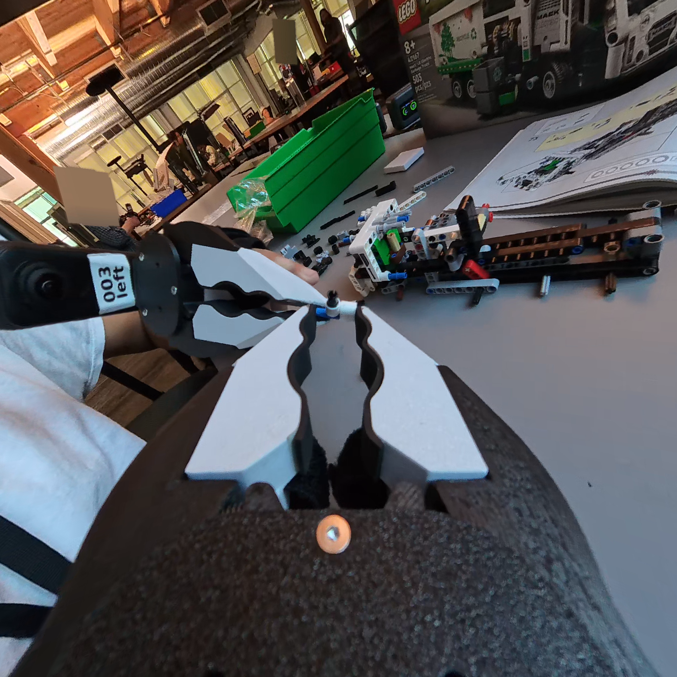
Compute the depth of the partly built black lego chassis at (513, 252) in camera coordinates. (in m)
around 0.205 m
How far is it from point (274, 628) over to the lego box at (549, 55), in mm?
around 509 mm
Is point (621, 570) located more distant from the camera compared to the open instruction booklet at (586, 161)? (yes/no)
no
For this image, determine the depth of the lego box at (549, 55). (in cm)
around 31.4 cm
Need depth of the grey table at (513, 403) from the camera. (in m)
around 0.160 m
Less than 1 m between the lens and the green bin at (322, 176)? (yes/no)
yes
